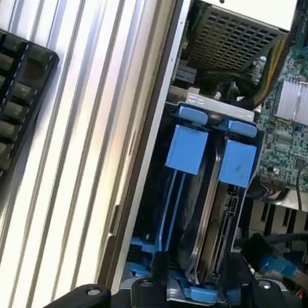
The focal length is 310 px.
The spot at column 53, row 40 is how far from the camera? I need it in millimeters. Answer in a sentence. The estimated depth of the spot at column 53, row 40 from the camera is 340 millimeters.
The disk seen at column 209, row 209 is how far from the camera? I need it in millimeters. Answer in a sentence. The estimated depth of the disk seen at column 209, row 209 from the camera is 193 millimeters.
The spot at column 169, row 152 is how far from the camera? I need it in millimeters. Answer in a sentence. The estimated depth of the spot at column 169, row 152 from the camera is 185 millimeters.
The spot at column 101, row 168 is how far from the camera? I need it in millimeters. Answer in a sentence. The estimated depth of the spot at column 101, row 168 from the camera is 344 millimeters.
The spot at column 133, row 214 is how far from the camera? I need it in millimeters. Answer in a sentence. The estimated depth of the spot at column 133, row 214 from the camera is 169 millimeters.
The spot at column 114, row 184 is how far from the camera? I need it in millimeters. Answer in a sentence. The estimated depth of the spot at column 114, row 184 from the camera is 346 millimeters.
